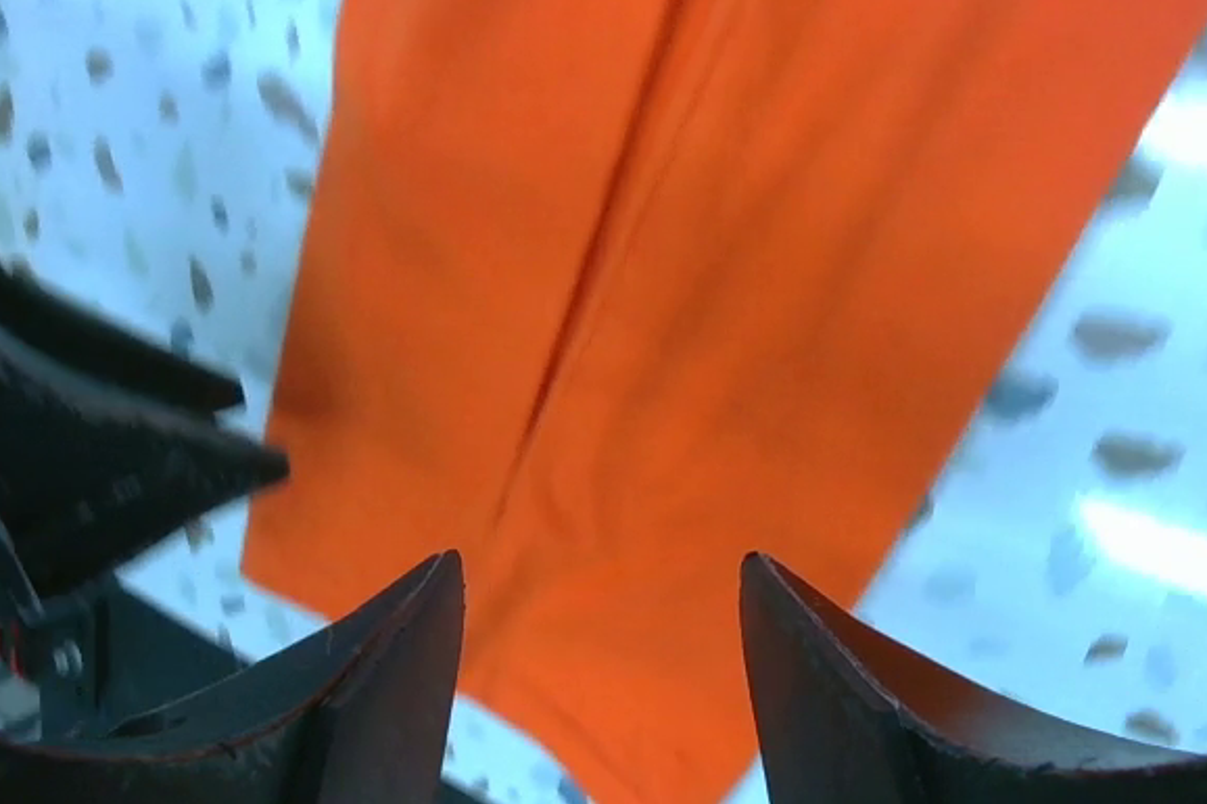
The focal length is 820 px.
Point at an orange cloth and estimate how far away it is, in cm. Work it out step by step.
Pixel: (685, 247)
Opposite edges: (339, 44), (965, 421)
Apparent size = √((965 − 339)² + (421 − 44)²) = 731 px
Actual size ≈ 21.9 cm
Distance from the camera = focal length × actual size / apparent size = 820 × 21.9 / 731 = 24.6 cm
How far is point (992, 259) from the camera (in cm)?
19.9
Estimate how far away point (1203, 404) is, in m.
0.195
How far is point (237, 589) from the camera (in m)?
0.360
